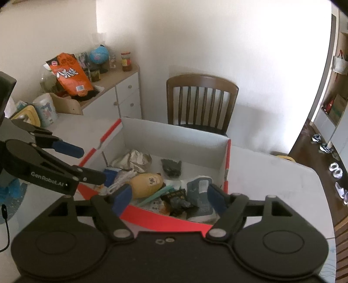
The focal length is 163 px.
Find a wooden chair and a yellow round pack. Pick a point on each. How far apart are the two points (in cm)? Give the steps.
Wooden chair: at (202, 100), depth ≈ 102.9 cm
Yellow round pack: at (148, 182), depth ≈ 30.9 cm
Gap in the image plane ≈ 46.5 cm
Depth gap = 102.9 − 30.9 = 72.0 cm
Straight-line distance = √(gap in the image plane² + depth gap²) = √(46.5² + 72.0²) = 85.7 cm
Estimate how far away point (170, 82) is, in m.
0.915
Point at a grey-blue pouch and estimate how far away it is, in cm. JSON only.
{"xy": [199, 189], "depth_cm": 31.0}
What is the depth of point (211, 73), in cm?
93.2
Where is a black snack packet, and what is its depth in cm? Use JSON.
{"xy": [176, 198], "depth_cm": 28.9}
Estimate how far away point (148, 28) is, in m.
0.823
